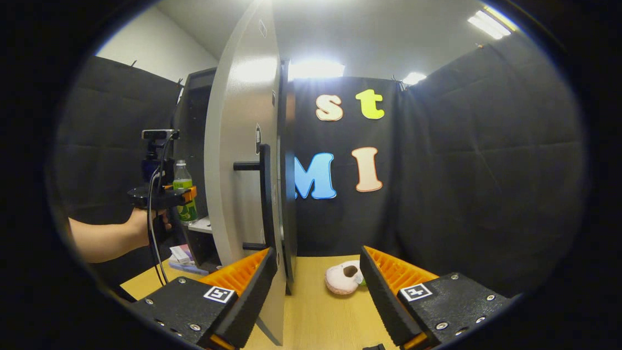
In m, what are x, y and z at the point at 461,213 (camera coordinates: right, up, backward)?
(0.697, -0.213, -0.589)

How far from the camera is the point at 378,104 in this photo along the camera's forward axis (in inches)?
41.32

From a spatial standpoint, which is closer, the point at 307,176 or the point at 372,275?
the point at 372,275

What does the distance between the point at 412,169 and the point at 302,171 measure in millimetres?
631

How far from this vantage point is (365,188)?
3.173 ft

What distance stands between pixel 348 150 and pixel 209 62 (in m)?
1.842

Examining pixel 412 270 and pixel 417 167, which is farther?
pixel 417 167

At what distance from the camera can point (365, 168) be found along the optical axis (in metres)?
0.983

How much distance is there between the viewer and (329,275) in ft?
1.866

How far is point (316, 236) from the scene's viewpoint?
3.035 ft

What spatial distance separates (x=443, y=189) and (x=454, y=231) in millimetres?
251

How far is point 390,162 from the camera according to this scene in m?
0.983

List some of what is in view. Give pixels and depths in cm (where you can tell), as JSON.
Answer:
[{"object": "open cabinet door", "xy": [241, 177]}, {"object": "small round pink-and-white object lies", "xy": [343, 278], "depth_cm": 53.2}, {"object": "bottle", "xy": [187, 212]}, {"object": "wooden worktop", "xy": [317, 315]}]

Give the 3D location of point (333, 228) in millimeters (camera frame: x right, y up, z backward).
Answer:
(124, -334, -937)

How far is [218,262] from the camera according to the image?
0.510 metres

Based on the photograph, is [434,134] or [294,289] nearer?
[294,289]

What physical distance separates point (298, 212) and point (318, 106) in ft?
2.422

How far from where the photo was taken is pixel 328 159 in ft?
3.232
